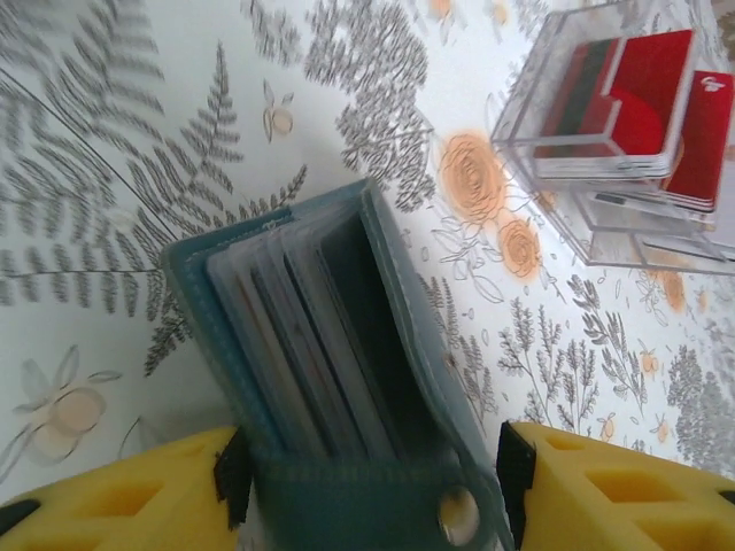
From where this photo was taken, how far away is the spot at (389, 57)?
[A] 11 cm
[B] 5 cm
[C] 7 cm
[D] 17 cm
[D]
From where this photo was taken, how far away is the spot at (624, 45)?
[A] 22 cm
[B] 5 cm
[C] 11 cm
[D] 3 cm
[A]
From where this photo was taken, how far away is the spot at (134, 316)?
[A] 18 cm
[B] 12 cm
[B]
